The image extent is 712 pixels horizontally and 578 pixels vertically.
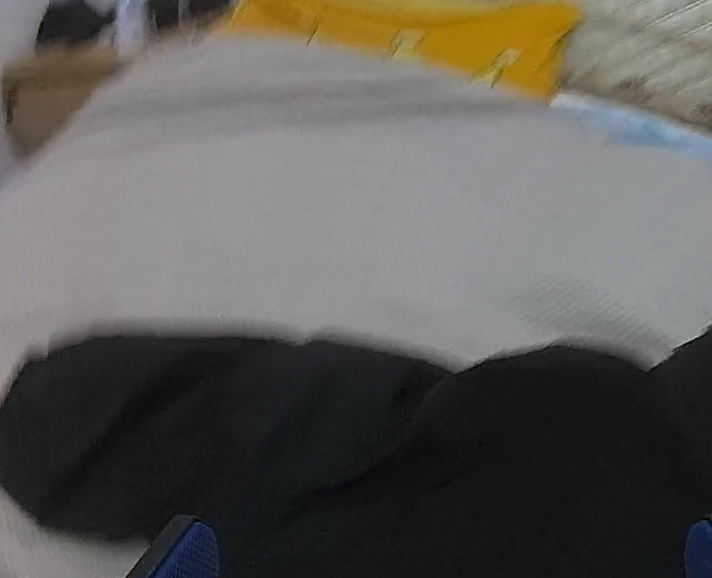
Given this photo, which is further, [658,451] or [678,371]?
[678,371]

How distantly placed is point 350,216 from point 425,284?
118 mm

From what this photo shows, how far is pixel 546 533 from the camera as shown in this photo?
0.277 m

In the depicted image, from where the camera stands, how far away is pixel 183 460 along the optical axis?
0.314 metres

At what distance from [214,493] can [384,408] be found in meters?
0.109

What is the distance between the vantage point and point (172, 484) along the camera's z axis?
30.5 cm

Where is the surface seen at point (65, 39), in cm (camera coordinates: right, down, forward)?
(-62.5, -52.8, 99.6)

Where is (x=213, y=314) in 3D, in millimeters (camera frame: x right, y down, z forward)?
(-118, 19, 460)

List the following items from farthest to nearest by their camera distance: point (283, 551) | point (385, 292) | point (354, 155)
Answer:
point (354, 155) → point (385, 292) → point (283, 551)

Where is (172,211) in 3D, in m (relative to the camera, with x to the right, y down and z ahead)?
(-0.192, -0.082, 0.568)

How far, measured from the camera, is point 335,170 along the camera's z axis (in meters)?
0.619

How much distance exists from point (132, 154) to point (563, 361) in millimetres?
566

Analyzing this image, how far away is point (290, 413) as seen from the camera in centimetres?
31.9

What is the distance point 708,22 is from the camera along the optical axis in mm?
823

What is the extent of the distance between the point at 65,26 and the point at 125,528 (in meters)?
1.098

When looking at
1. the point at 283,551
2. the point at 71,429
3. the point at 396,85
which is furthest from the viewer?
the point at 396,85

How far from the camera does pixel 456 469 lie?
0.989 ft

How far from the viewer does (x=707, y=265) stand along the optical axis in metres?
0.517

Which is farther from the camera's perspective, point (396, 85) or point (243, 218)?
point (396, 85)

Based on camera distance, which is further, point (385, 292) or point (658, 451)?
point (385, 292)

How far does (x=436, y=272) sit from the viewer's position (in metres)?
0.500

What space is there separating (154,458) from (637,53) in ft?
3.368

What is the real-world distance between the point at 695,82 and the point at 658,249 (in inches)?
23.80
